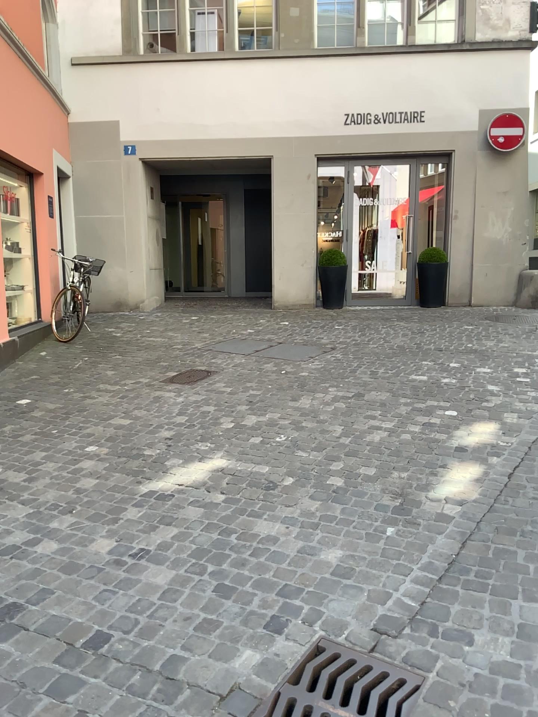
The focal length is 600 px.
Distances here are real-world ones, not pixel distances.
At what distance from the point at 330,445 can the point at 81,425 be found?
1.81 meters

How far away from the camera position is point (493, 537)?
260 centimetres

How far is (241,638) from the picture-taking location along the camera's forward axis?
6.68ft

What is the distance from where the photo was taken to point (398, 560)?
246 cm

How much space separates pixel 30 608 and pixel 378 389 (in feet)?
10.6

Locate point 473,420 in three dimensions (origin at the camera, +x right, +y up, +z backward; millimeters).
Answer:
(1405, -440, -4133)

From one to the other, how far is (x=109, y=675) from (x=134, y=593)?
419mm

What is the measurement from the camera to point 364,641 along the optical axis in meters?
2.01

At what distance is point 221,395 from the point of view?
4.89 meters

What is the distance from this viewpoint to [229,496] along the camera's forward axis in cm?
310

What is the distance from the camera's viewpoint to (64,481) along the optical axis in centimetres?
334

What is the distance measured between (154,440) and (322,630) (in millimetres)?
2141

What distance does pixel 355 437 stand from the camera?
3889 millimetres

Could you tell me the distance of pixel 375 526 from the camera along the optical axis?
273 cm

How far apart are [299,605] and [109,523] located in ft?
3.57

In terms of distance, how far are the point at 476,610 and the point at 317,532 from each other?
788 mm

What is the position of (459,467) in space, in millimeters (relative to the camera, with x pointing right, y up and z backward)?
(1060, -624, -3350)

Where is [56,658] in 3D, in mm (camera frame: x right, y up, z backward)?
(-704, -992, -1967)
